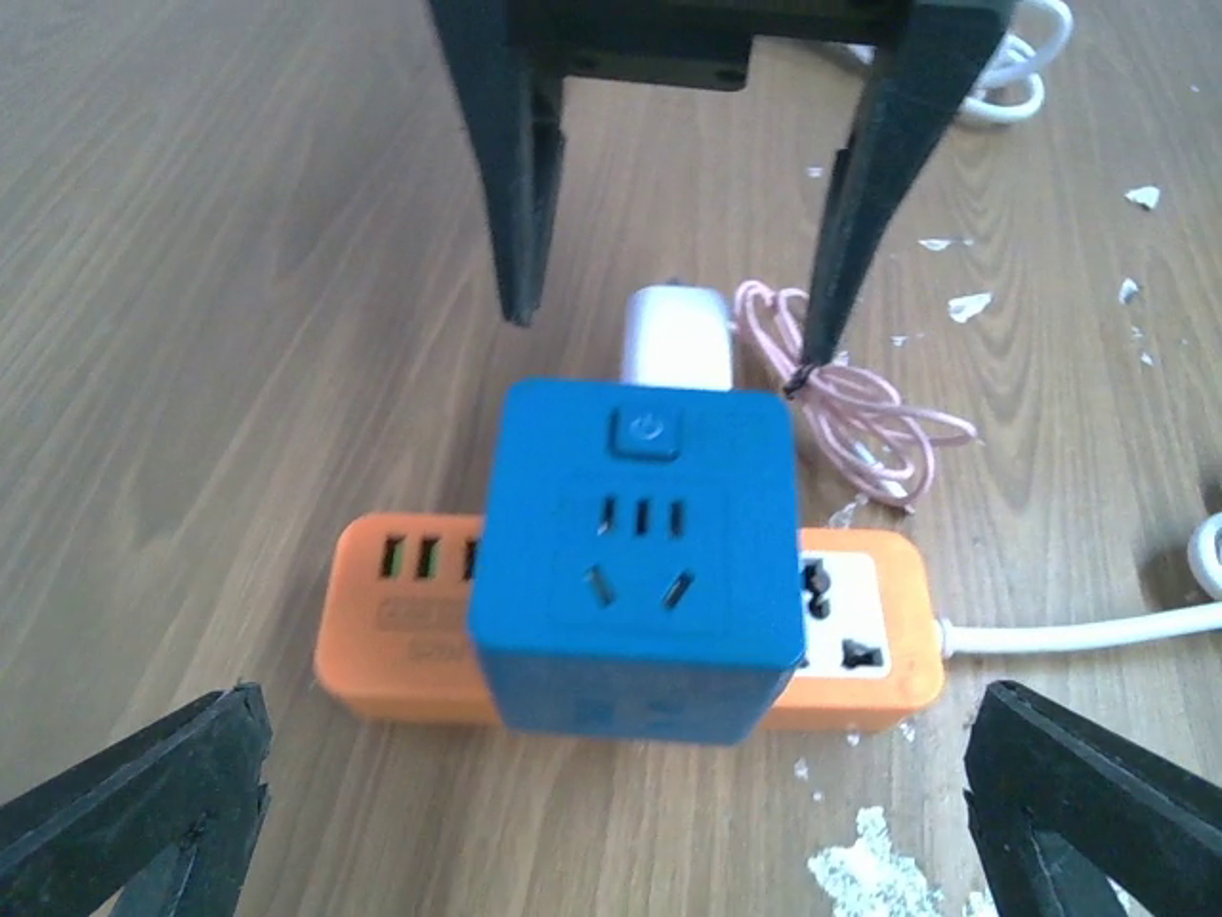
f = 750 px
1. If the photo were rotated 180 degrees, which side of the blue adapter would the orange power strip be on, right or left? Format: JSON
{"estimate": "right"}
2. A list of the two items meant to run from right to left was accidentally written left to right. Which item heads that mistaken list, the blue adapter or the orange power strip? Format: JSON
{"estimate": "the orange power strip"}
